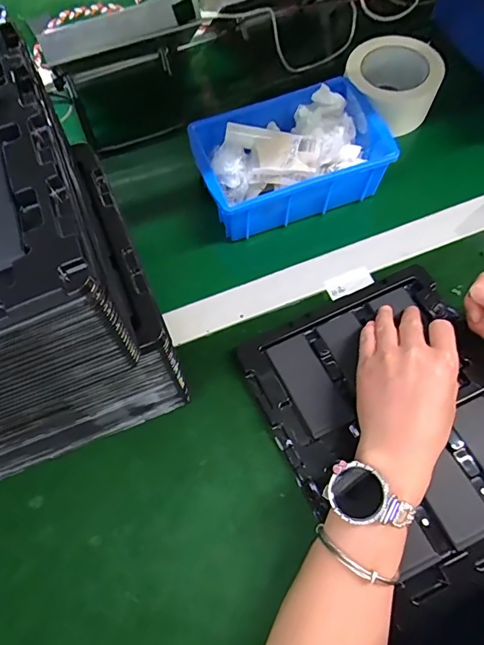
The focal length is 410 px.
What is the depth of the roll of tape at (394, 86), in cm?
50.8
